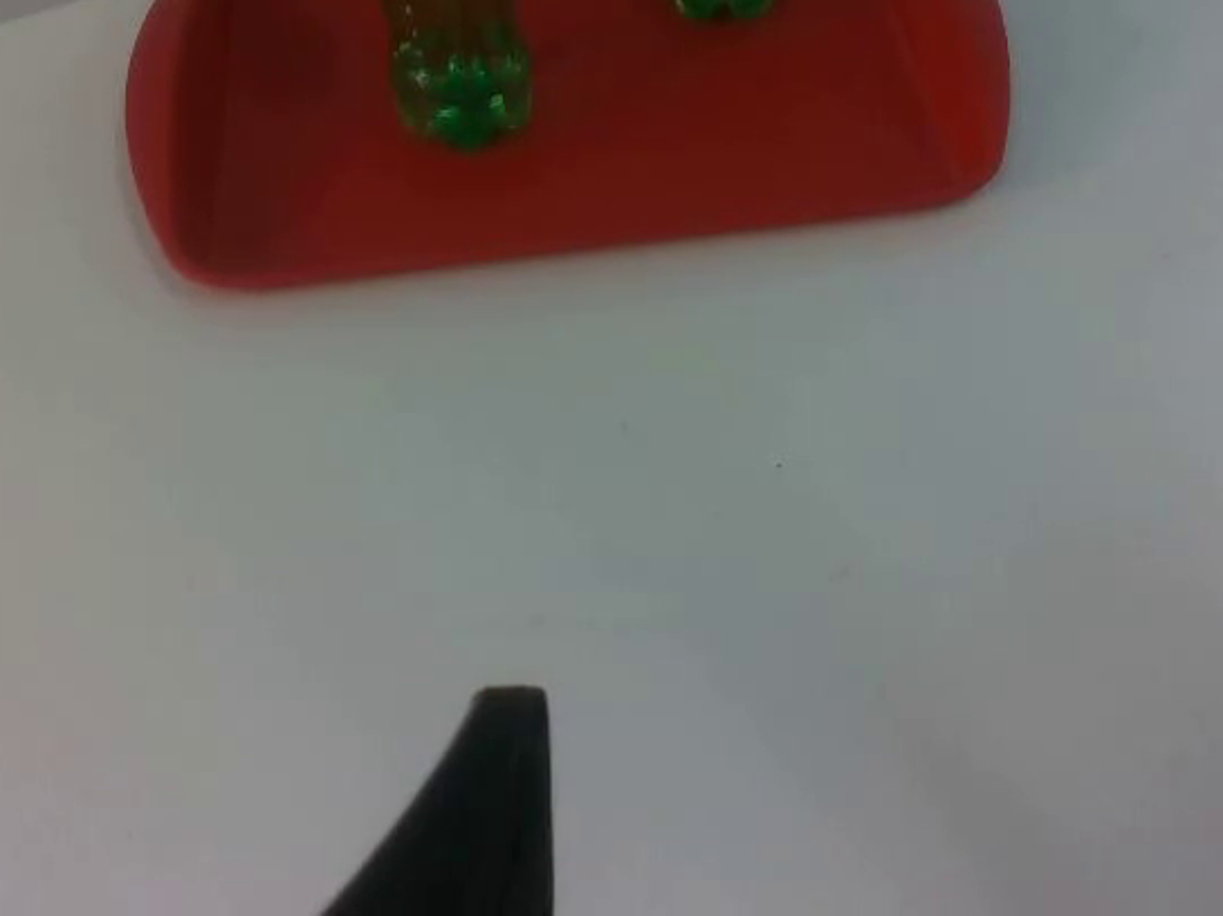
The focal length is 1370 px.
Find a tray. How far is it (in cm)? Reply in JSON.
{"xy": [600, 133], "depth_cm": 61.6}
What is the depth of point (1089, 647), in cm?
44.2
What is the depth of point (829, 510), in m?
0.48
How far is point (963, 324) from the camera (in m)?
0.53
